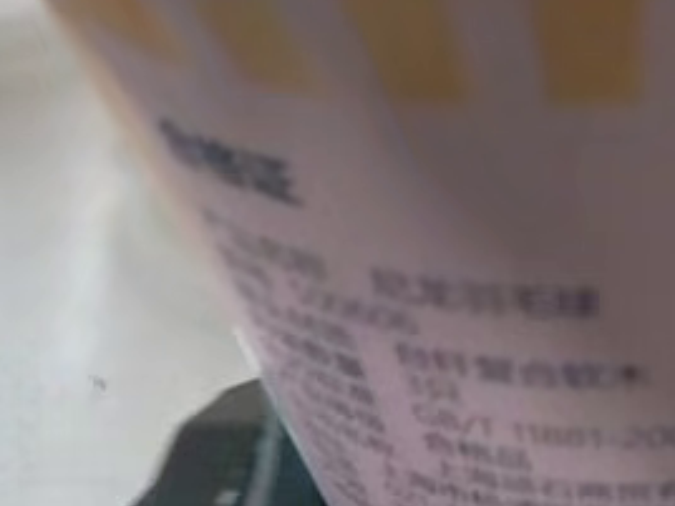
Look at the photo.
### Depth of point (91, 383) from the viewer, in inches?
6.8

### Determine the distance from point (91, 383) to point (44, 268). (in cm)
3.9

